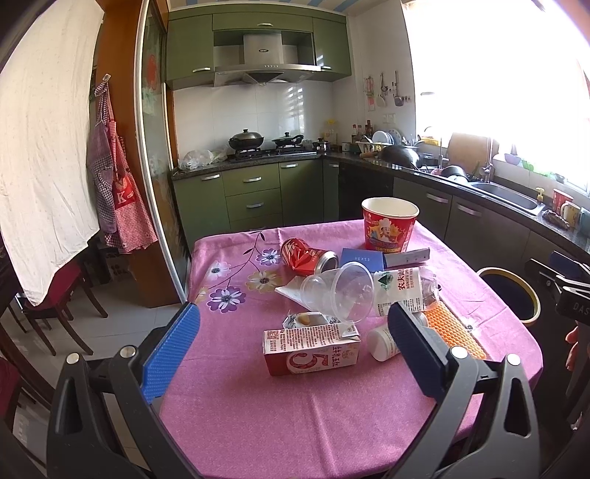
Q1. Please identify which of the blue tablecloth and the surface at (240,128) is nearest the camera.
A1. not in frame

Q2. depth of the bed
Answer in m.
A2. not in this picture

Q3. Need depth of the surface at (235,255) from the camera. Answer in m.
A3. 0.528

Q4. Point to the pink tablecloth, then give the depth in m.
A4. (295,398), 0.221 m

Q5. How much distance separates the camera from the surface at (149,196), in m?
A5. 1.025

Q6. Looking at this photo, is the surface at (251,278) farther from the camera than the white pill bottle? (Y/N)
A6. Y

